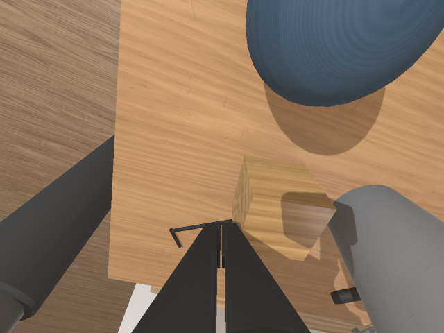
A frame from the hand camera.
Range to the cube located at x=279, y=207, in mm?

around 90 mm

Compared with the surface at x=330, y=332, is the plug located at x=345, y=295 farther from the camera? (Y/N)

N

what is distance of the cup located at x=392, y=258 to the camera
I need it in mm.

around 93 mm

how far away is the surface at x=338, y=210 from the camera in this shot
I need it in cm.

around 13.4 cm

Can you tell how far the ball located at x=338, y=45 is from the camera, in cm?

around 4.6 cm

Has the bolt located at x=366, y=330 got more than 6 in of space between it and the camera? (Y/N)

Y

